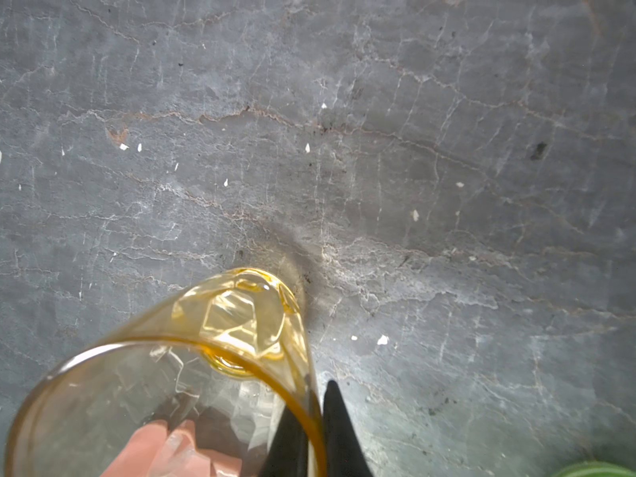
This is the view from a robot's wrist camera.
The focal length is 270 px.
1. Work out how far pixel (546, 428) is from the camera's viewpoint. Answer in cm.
Around 13.7 centimeters.
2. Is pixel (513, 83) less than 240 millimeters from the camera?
Yep.
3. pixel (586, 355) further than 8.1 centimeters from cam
Yep.
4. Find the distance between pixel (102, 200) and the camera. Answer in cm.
Around 19.7 centimeters.
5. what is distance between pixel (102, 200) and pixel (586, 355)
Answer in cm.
Around 30.9 centimeters.
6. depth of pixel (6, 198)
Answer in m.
Around 0.221 meters.
